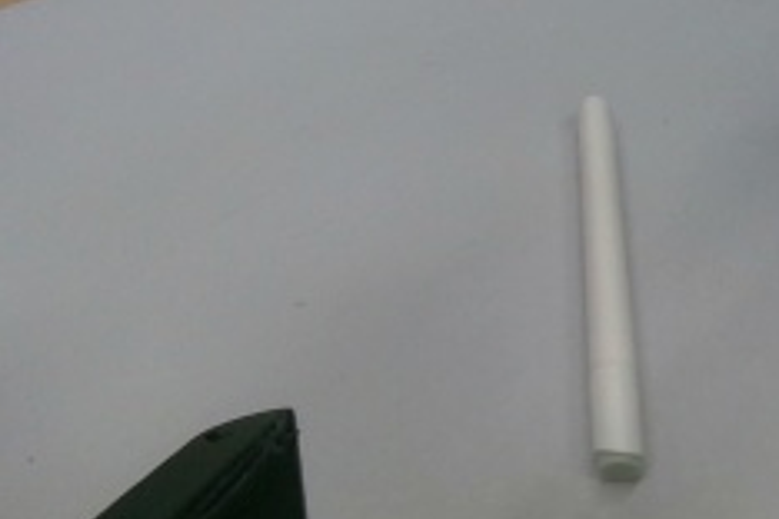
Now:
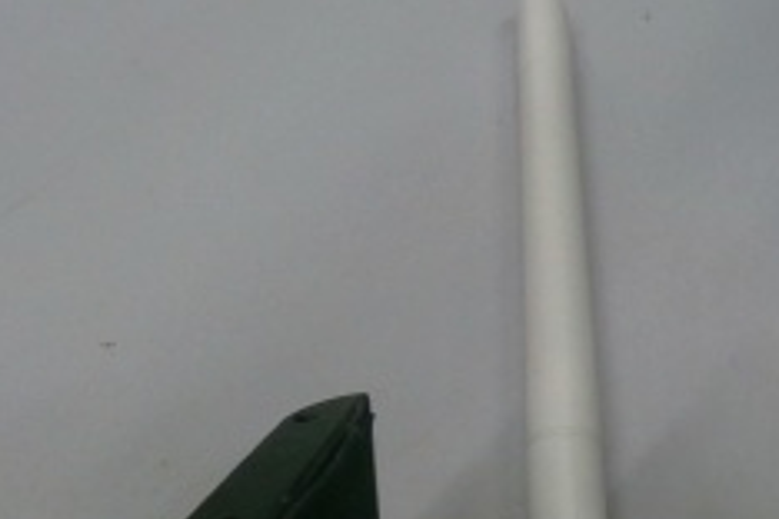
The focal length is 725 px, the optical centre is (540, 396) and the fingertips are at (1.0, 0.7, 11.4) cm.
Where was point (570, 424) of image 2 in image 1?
[618, 356]
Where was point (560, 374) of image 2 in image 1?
[610, 330]
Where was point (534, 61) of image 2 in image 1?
[591, 144]
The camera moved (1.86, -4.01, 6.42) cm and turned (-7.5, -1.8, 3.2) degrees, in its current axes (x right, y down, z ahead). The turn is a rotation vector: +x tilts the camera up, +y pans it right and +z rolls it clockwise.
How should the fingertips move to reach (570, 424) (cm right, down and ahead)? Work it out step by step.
Same point in image 1: (618, 356)
Lens distortion: small
Without the rotation = (618, 356) rotated by (7.5, 1.8, -3.2) degrees = (638, 254)
Disparity in y = 254 - 424 = -170 px
Pixels from centre = 254 - 396 = -142 px
Depth = (focal length * move down - pixels from centre * move ahead) / disparity = (725 * (-4.01) - (-142) * 6.42) / (-170) = (-2907.25 - (-911.64)) / (-170) = -1995.61 / (-170) = 11.7 cm
Right of the camera = (x - centre x) * depth / focal length = (570 - 540) * 11.7 / 725 = 0.5 cm
Down from the camera = (y - centre y) * depth / focal length = (424 - 396) * 11.7 / 725 = 0.5 cm
From the fingertips = (right, down, depth) - fingertips = (0.5, 0.5, 11.7) - (1.0, 0.7, 11.4) = (-0.5, -0.2, 0.3) cm
Would the fingertips close on that exact spot? maybe
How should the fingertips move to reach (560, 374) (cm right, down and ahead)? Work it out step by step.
Same point in image 1: (610, 330)
Lens distortion: small
Without the rotation = (610, 330) rotated by (7.5, 1.8, -3.2) degrees = (628, 228)
Disparity in y = 228 - 374 = -146 px
Pixels from centre = 228 - 396 = -168 px
Depth = (focal length * move down - pixels from centre * move ahead) / disparity = (725 * (-4.01) - (-168) * 6.42) / (-146) = (-2907.25 - (-1078.56)) / (-146) = -1828.69 / (-146) = 12.5 cm
Right of the camera = (x - centre x) * depth / focal length = (560 - 540) * 12.5 / 725 = 0.3 cm
Down from the camera = (y - centre y) * depth / focal length = (374 - 396) * 12.5 / 725 = -0.4 cm
From the fingertips = (right, down, depth) - fingertips = (0.3, -0.4, 12.5) - (1.0, 0.7, 11.4) = (-0.7, -1.1, 1.1) cm
Would the fingertips close on that exact spot? maybe
